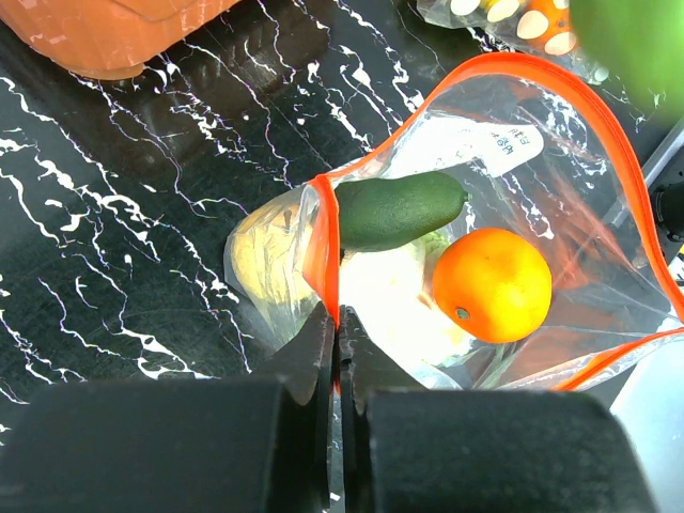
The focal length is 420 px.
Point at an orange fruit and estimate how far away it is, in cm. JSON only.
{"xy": [493, 277], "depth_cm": 24.6}
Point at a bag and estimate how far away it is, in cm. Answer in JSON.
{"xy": [530, 26], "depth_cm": 40.8}
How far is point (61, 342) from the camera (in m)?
0.30
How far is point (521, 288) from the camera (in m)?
0.24
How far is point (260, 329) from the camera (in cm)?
34.3
